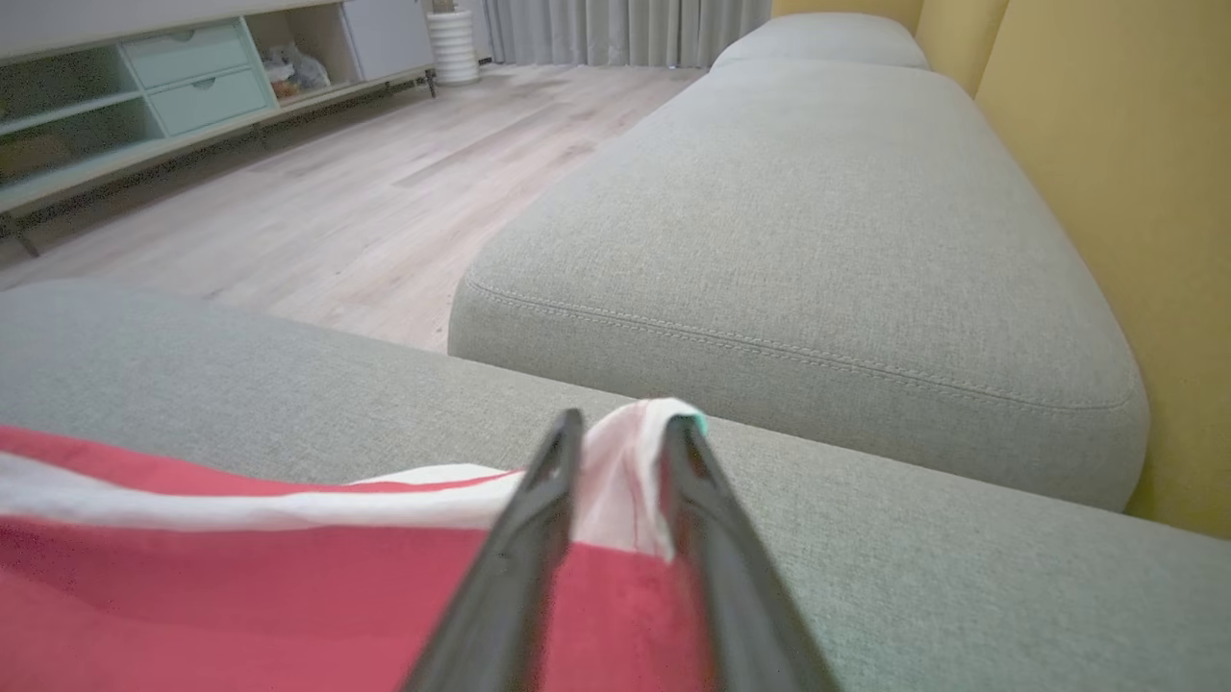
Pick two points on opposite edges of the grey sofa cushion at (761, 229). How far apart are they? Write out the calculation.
Physical size: about 50.3 cm
Endpoints: (560, 182), (1110, 312)
Size in the image = sqrt((1110 - 560)^2 + (312 - 182)^2) = 565 px
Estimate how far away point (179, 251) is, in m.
1.28
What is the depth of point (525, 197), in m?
1.45
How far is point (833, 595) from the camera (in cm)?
16.6
